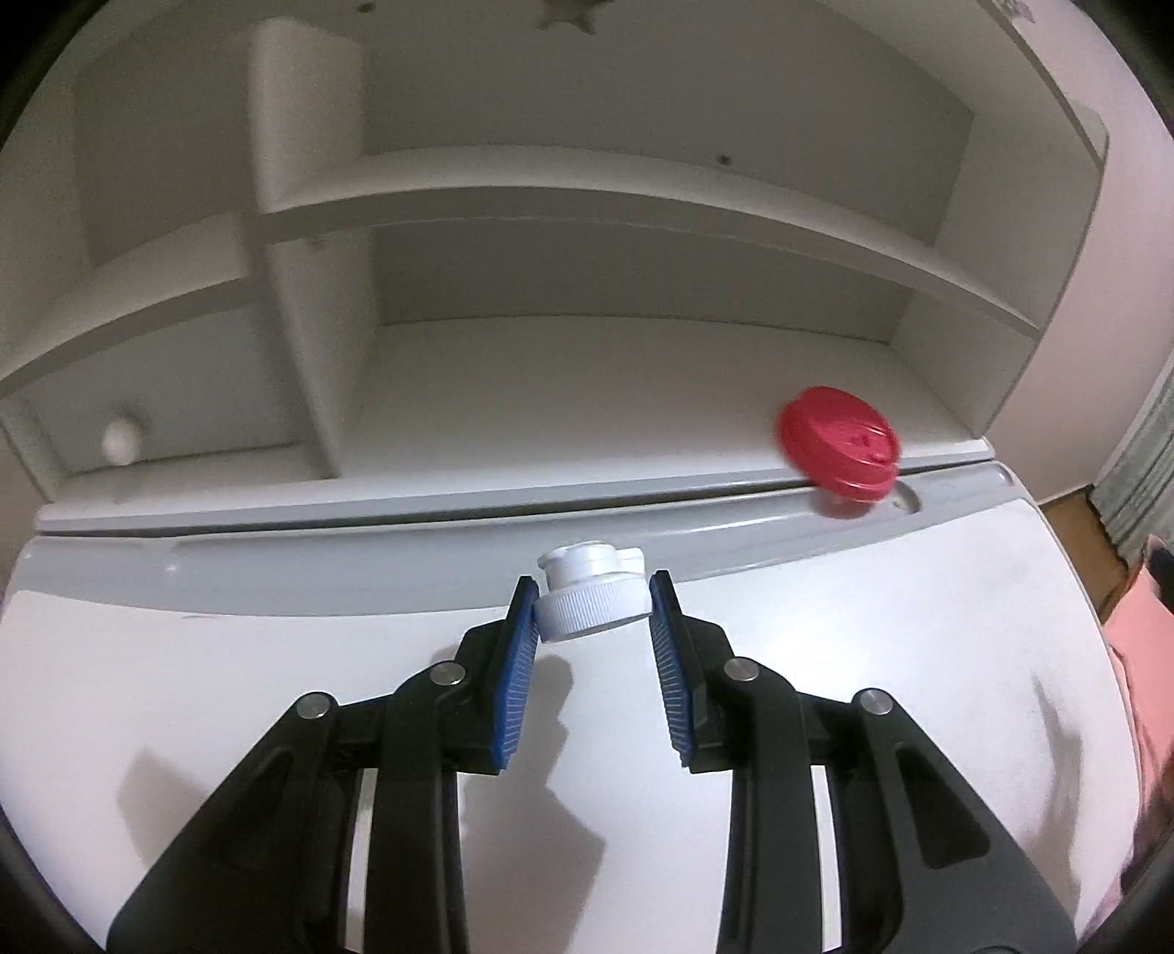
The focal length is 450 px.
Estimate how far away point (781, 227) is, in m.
0.17
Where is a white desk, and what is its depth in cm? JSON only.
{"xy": [905, 624], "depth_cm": 17.2}
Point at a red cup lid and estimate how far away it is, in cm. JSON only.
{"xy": [841, 445], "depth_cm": 22.3}
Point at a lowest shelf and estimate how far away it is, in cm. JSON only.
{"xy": [588, 412], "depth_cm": 25.1}
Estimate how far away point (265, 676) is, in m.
0.12
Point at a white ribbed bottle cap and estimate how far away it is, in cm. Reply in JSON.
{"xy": [591, 602], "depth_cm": 10.4}
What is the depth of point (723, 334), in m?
0.35
